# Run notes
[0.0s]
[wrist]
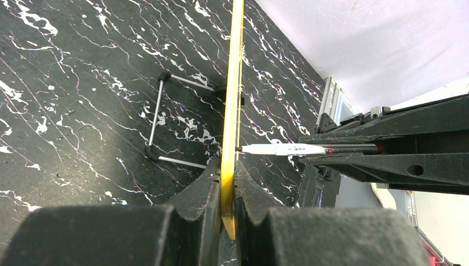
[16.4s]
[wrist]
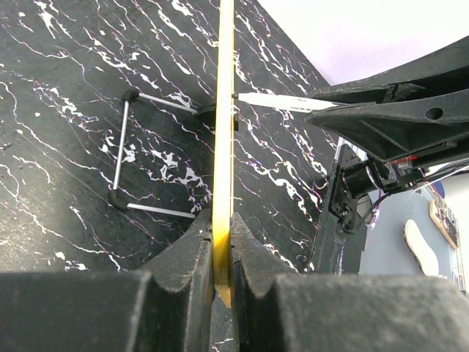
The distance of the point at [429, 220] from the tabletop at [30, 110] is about 0.97 metres.
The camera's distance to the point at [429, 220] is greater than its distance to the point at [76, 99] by 0.54 metres.
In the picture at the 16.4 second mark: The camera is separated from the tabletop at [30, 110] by 0.31 metres.
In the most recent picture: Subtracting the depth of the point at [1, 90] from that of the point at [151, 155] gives 0.08 metres.
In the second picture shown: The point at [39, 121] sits 0.32 metres from the camera.
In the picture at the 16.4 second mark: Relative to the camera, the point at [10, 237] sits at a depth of 0.27 metres.
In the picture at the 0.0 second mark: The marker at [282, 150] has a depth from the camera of 0.20 metres.
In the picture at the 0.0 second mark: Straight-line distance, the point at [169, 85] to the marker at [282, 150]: 0.28 metres.
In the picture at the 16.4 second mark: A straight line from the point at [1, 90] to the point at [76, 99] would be 0.07 metres long.
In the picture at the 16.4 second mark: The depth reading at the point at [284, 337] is 0.03 metres.
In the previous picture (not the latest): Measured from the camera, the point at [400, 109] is 0.21 metres away.
